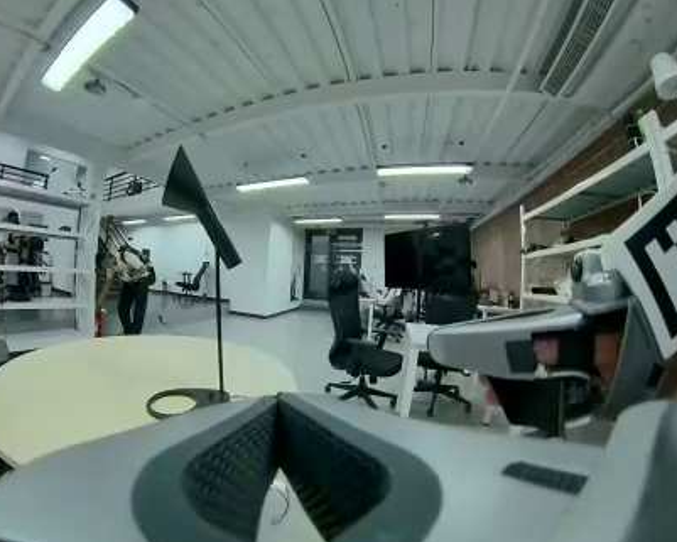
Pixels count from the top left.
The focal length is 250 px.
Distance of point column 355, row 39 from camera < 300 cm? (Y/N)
Y.
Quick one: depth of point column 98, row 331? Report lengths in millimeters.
2559 mm.
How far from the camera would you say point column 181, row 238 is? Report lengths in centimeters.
526.4 cm.
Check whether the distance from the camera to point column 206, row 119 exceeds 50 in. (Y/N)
Y.
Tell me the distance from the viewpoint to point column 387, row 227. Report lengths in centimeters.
574.2 cm.
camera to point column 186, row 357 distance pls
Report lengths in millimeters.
914 mm.
